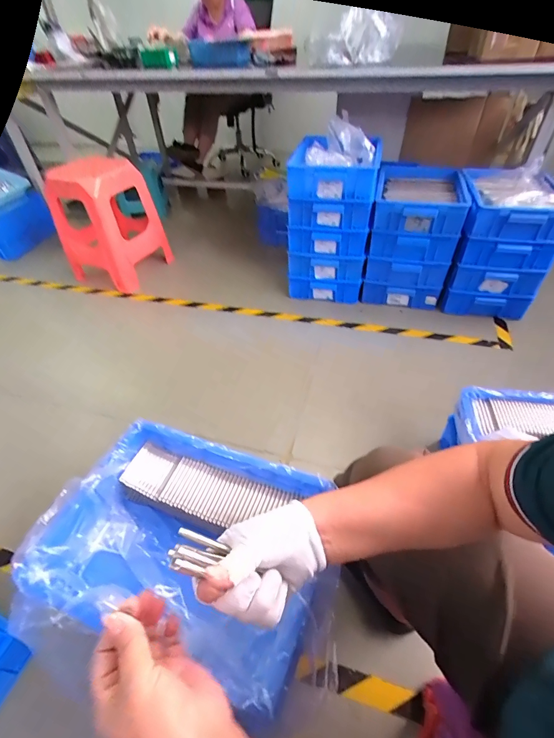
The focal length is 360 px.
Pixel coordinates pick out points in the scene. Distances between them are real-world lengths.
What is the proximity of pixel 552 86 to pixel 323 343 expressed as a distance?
112.1 cm

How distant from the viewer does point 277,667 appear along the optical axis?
0.427 m

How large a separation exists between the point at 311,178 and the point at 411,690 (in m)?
1.295

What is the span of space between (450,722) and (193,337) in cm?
137.5

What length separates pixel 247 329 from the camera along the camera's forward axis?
1.474 meters

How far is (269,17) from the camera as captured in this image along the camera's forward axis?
165.7 cm

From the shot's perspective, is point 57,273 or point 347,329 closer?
point 347,329

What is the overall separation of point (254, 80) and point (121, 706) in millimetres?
1645

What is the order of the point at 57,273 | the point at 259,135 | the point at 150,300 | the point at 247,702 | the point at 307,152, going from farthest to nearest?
the point at 259,135
the point at 57,273
the point at 150,300
the point at 307,152
the point at 247,702

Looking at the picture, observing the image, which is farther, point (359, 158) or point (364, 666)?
point (359, 158)

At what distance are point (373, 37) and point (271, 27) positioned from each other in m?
1.135

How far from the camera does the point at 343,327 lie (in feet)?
4.404

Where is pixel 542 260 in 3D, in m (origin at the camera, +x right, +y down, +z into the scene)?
(0.870, -0.357, 1.167)

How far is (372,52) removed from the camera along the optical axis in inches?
39.47

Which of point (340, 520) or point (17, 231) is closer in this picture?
point (340, 520)

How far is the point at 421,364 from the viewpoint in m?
1.340

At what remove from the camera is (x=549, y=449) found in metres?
0.299

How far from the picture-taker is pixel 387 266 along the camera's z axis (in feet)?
4.245

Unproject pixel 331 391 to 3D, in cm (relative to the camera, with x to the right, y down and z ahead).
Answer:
(23.0, 9.3, 150.3)

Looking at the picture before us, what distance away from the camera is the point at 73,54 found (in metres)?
1.555

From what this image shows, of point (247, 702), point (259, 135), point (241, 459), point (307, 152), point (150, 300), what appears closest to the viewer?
point (247, 702)

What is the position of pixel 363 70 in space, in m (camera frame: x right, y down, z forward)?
(0.258, -0.893, 1.062)

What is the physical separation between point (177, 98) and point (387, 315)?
158.8cm
